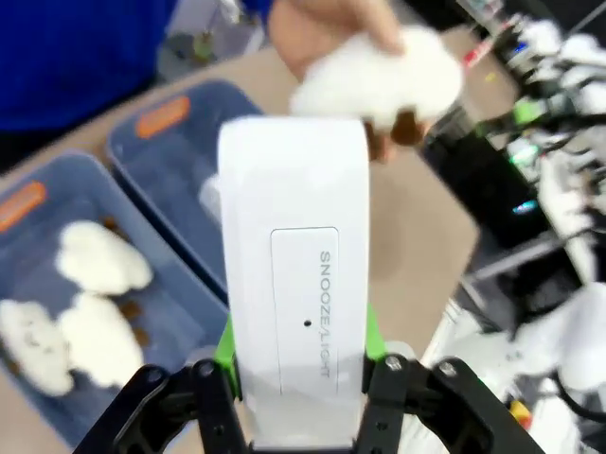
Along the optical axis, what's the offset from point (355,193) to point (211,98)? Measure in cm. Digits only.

33.1

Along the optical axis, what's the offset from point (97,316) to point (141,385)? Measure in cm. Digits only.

-18.8

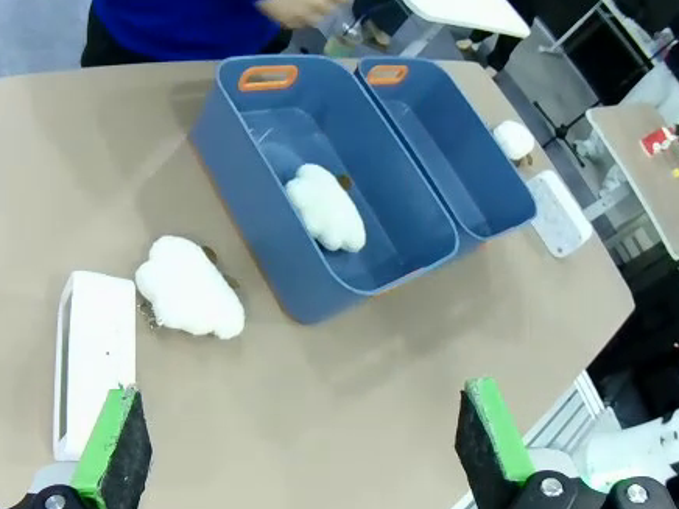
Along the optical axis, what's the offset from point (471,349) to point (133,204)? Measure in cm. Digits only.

-17.5

